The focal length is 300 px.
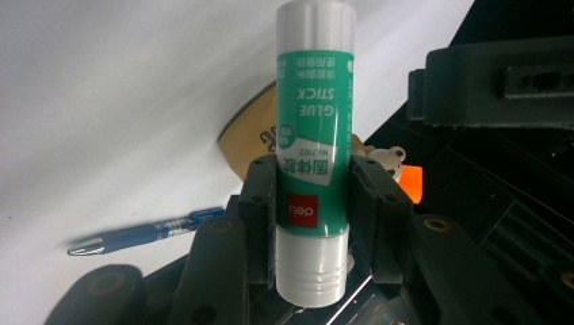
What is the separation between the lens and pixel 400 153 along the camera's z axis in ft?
0.594

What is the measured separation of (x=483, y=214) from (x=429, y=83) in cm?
151.2

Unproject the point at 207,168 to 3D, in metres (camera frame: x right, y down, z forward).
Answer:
(-0.056, 0.005, 0.211)

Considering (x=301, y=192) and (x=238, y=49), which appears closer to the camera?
(x=301, y=192)

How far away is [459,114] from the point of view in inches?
3.29

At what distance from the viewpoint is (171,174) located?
18.5 cm

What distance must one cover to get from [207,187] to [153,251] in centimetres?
6.9

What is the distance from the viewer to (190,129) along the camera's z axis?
17.0cm

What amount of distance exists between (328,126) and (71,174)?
0.122 m

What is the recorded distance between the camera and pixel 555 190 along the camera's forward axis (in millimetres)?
1068

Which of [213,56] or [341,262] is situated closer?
[341,262]

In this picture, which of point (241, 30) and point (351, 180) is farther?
point (241, 30)

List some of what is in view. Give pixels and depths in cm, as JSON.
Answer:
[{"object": "green label", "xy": [314, 136], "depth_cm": 7.7}, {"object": "white table sheet", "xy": [102, 102], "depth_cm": 11.9}, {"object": "tan fabric pouch", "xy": [247, 136], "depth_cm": 18.2}]

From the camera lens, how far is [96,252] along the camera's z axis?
0.544 ft

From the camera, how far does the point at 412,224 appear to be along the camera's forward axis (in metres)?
0.063

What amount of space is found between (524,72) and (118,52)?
132mm

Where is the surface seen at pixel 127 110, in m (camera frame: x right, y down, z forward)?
(-0.071, -0.023, 0.131)

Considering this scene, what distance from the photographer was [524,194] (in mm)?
1171
